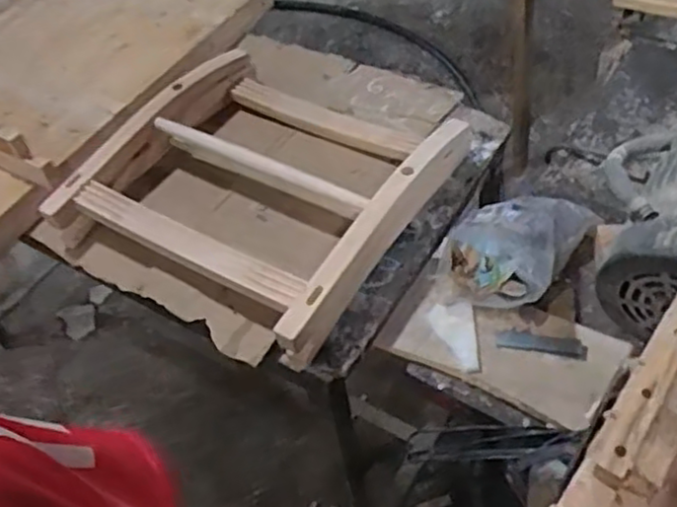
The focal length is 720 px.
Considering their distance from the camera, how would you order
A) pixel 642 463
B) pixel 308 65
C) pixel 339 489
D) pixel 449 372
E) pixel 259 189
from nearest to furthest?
1. pixel 642 463
2. pixel 449 372
3. pixel 259 189
4. pixel 308 65
5. pixel 339 489

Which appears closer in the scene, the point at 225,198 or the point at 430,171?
the point at 430,171

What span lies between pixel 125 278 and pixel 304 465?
2.623 feet

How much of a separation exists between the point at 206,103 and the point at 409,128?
33.4cm

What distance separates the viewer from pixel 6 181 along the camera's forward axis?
1.090 m

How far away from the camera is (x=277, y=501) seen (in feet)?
5.372

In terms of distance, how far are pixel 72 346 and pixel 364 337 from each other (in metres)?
1.239

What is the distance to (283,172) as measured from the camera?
3.409 ft

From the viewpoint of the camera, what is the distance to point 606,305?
0.853 m

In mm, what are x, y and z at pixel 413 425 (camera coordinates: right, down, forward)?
(172, 393, 1649)

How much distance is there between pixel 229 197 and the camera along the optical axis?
1113 millimetres

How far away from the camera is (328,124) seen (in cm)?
118.5

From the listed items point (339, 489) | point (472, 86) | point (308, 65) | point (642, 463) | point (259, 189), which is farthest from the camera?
point (472, 86)

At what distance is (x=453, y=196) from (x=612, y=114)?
38.5cm

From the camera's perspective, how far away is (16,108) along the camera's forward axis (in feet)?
4.028

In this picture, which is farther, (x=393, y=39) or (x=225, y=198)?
(x=393, y=39)

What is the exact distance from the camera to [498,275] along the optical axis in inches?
37.63

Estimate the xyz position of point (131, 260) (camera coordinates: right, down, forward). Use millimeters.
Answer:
(-291, 10, 1019)

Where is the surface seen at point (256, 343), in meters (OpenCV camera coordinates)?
(-0.106, 0.116, 0.927)

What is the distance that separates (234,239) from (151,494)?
0.690 m

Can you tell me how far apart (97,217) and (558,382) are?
660mm

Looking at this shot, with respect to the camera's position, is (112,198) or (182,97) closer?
(112,198)

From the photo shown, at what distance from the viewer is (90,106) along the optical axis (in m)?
1.227
